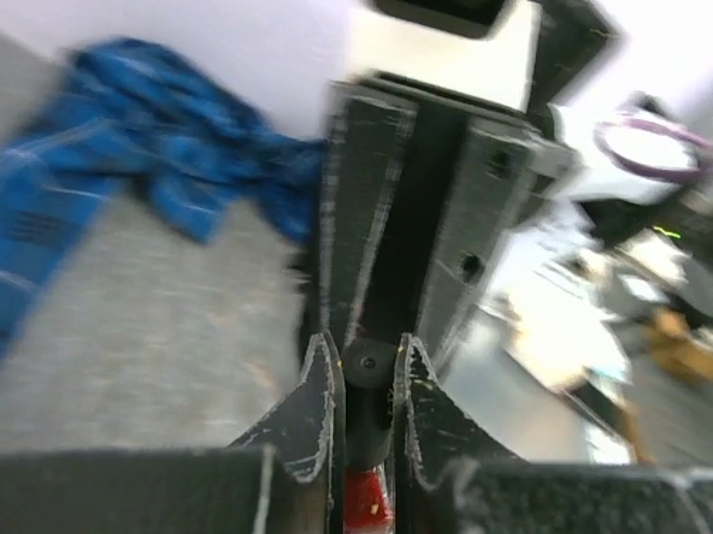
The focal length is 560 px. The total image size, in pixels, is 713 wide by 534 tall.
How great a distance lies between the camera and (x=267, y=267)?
703 mm

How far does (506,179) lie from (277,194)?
1.995 ft

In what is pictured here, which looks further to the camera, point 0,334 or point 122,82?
point 122,82

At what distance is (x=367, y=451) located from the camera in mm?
143

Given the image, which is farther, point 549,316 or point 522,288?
point 522,288

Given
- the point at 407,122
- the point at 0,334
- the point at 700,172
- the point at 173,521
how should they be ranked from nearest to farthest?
1. the point at 173,521
2. the point at 407,122
3. the point at 0,334
4. the point at 700,172

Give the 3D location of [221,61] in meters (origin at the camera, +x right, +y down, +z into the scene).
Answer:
(-0.176, -0.269, 0.739)

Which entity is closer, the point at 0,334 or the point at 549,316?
the point at 0,334

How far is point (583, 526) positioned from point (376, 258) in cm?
15.0

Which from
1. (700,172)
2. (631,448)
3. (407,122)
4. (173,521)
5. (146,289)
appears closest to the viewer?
(173,521)

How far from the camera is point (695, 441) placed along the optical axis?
8.860 feet

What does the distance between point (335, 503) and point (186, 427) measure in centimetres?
47.4

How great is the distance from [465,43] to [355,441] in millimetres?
125

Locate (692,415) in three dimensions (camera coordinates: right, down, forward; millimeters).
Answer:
(1794, 795, 2849)

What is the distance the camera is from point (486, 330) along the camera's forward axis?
0.877 metres

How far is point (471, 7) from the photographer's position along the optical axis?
16.0 cm

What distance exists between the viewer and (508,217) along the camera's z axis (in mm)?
169

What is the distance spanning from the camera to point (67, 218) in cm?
52.6

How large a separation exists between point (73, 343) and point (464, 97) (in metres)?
0.462

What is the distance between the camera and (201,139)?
0.704m

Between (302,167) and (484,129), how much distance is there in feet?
1.902

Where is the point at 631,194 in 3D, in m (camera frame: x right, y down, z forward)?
(0.242, -0.064, 0.479)

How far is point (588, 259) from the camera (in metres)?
1.238
